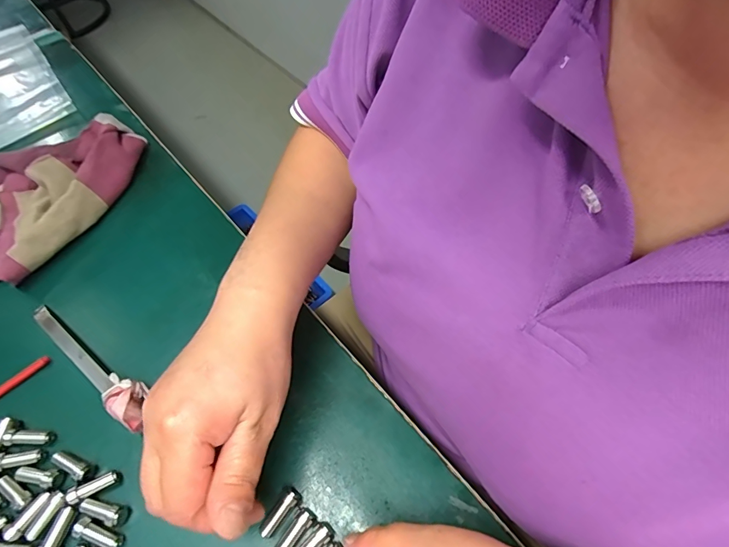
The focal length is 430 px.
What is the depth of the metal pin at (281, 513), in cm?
24.2
